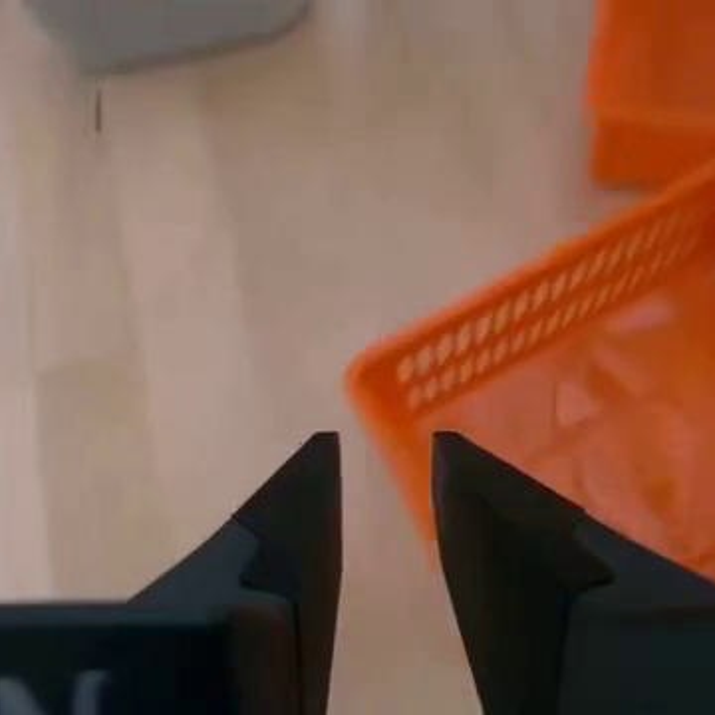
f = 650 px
> how far is the hand from the askew orange basket near [706, 368] at the finger tips
Approximately 0.177 metres
